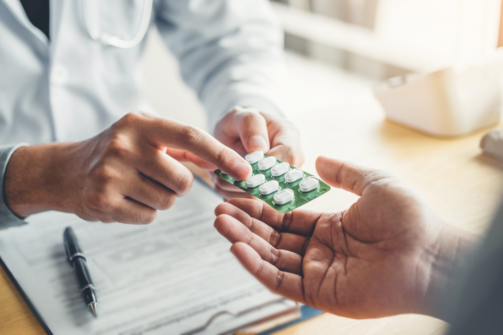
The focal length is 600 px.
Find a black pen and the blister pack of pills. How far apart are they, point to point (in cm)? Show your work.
Black pen: at (80, 269), depth ≈ 48.0 cm
Blister pack of pills: at (277, 182), depth ≈ 46.7 cm
Offset across the image ≈ 17.4 cm
Depth offset = 48.0 - 46.7 = 1.3 cm
Straight-line distance = sqrt(offset across the image^2 + depth offset^2) = sqrt(17.4^2 + 1.3^2) = 17.4 cm
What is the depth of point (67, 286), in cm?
47.5
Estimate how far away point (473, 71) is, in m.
0.645
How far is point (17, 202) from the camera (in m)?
0.521
